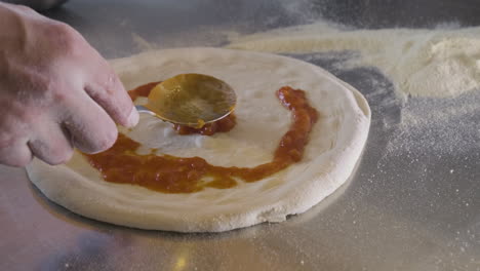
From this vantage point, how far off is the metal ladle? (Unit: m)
Roughly 0.689 m
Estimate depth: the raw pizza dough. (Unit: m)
Roughly 0.654 m
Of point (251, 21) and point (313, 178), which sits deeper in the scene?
Point (251, 21)
